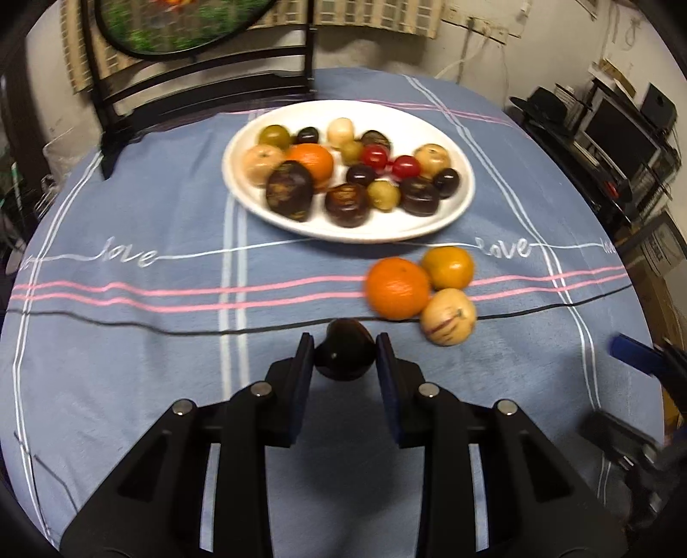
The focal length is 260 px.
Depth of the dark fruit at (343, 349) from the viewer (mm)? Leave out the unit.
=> 114
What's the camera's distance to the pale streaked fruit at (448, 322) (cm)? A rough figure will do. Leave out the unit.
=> 16
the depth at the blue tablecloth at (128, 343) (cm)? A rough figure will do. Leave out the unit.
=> 15
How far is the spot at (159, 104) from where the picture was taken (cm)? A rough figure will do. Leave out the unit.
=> 28
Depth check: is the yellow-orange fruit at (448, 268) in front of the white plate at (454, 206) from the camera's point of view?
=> yes
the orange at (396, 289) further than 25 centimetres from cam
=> no
